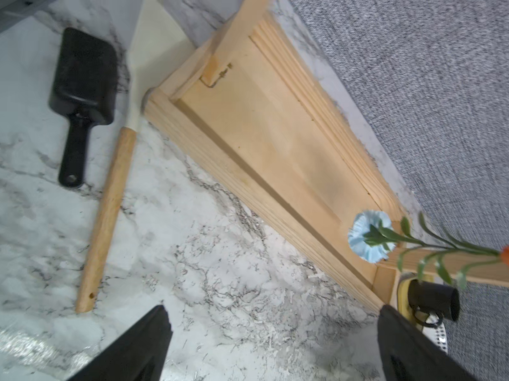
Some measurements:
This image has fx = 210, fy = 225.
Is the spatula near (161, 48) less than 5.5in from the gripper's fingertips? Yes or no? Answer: No.
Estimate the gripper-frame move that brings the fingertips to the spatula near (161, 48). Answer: Left: 5.0in, up: 4.7in, forward: 9.3in.
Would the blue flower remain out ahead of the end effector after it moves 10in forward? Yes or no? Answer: No.
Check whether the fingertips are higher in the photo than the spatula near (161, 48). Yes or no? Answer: No.
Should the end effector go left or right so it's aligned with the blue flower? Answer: right
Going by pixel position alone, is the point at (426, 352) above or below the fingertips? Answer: Below.
